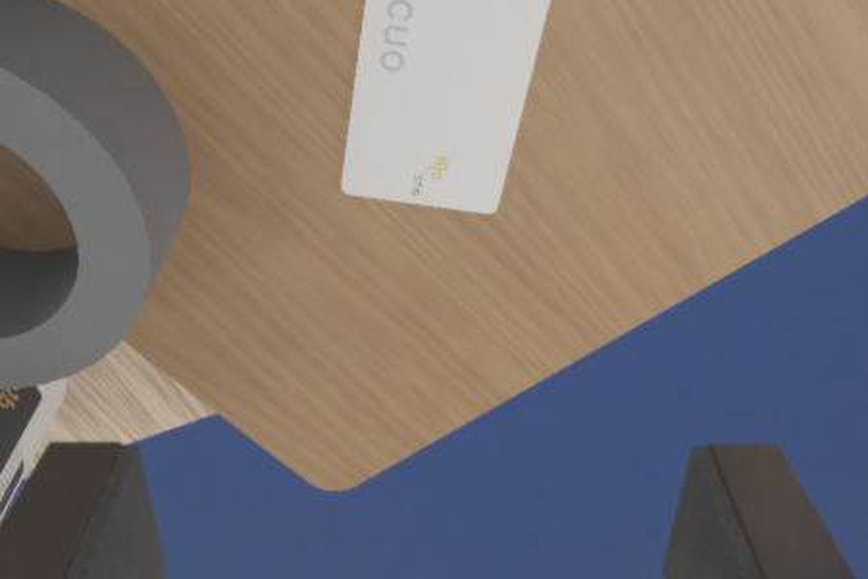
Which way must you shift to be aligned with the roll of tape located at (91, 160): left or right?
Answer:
left
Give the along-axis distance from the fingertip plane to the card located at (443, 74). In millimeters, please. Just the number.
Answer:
168
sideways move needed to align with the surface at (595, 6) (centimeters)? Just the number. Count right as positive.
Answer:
5.3
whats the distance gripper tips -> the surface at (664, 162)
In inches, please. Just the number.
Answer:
7.6
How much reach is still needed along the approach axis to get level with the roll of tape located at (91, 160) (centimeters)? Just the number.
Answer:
12.0
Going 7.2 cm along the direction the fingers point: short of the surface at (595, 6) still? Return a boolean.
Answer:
True
